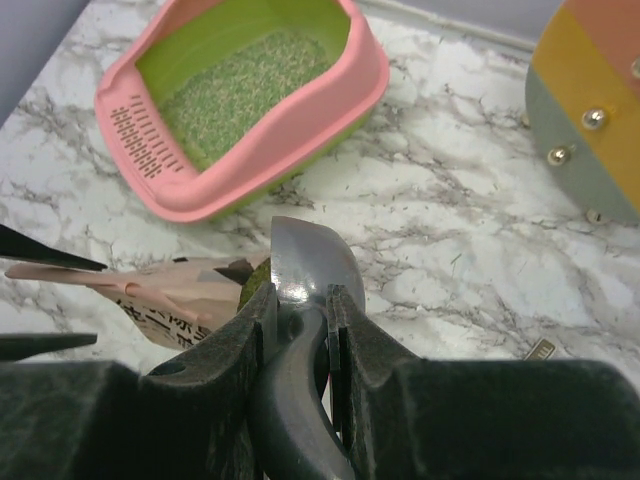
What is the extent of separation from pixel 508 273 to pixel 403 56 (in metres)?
0.350

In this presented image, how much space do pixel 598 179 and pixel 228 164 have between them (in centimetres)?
40.6

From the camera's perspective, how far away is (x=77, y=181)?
598mm

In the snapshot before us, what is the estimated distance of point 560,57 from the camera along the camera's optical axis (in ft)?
1.331

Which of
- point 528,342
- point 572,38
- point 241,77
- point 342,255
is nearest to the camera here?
point 342,255

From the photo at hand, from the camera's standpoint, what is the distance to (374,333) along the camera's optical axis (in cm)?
9.3

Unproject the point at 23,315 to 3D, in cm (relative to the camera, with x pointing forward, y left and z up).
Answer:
(55.0, 42.2, -10.4)

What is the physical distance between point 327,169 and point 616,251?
14.88 inches

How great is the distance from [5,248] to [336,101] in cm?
34.5

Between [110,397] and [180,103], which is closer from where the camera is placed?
[110,397]

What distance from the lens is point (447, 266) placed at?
49.6 centimetres

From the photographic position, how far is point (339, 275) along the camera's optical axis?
0.550ft

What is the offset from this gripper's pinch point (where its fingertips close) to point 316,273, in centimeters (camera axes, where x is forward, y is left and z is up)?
(1.3, -0.5, 0.5)

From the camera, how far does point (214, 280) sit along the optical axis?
0.961 ft

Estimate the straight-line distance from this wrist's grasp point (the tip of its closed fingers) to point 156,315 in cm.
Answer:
18.4

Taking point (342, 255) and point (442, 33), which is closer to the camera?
point (342, 255)

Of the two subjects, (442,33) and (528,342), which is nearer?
(528,342)

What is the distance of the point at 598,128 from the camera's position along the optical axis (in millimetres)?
392

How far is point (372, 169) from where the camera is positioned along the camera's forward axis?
544mm

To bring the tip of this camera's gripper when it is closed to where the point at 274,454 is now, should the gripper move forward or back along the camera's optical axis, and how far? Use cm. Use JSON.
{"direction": "back", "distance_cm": 8.2}

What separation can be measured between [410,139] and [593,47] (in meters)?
0.230

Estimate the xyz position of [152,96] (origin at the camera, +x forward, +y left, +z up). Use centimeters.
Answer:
(59.0, 25.6, 21.9)

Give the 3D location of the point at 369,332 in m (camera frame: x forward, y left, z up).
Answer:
(0.094, -0.011, -0.022)

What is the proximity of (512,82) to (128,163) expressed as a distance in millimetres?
531

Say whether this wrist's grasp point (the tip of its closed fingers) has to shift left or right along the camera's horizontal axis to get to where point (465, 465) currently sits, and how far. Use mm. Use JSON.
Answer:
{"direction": "right", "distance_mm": 18}

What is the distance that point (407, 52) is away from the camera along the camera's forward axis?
587 mm

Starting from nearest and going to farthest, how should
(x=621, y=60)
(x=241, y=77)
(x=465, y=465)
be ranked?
(x=465, y=465), (x=621, y=60), (x=241, y=77)
